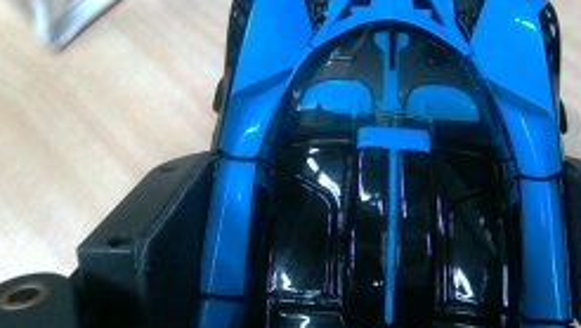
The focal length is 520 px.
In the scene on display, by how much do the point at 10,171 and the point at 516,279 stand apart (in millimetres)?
166

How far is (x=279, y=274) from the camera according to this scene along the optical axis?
0.244 feet

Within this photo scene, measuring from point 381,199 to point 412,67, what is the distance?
2.4 cm

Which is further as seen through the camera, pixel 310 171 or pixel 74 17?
pixel 74 17

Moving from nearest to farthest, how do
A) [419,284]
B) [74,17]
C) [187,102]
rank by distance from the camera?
[419,284] < [187,102] < [74,17]

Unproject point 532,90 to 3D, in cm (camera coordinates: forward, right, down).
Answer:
(8.1, 4.0, -1.2)

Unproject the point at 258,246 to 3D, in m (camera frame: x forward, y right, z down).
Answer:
(0.077, -0.005, 0.012)

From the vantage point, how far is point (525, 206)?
76 mm

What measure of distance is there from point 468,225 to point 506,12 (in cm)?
4.0

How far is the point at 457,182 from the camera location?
7.6 cm

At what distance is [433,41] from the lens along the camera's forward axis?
0.274 feet

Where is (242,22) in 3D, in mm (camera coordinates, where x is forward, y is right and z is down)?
(91, -8, -25)

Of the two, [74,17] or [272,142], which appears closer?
[272,142]

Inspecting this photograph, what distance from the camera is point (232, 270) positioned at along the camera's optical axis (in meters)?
0.076

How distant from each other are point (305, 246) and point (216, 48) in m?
0.129

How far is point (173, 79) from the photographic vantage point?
7.31 inches

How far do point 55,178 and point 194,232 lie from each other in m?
0.118

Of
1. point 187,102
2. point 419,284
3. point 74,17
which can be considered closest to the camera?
point 419,284

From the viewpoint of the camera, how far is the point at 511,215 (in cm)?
7.5

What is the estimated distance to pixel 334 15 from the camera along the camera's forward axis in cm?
8.8

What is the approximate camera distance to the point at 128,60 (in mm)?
192

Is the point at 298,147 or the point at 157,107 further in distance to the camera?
the point at 157,107

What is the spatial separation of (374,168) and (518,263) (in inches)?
0.99
